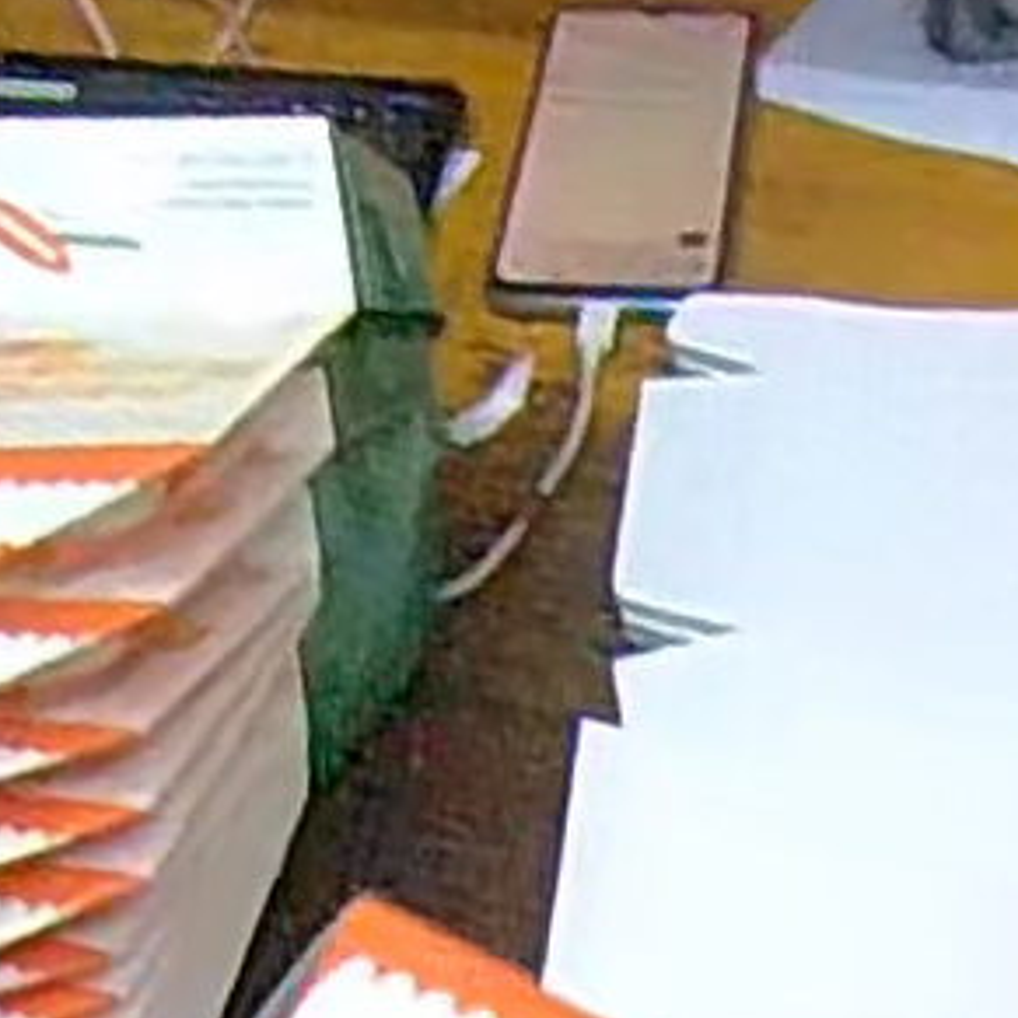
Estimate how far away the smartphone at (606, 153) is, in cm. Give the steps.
Edge pixels: (621, 8), (621, 299)
Physical size across the line of sight ≈ 9.7 cm
Size in pixels = 299 − 8 = 291 px
Focal length ≈ 2380 px
Depth = focal length × physical size / size in pixels = 2380 × 9.7 / 291 = 79.3 cm
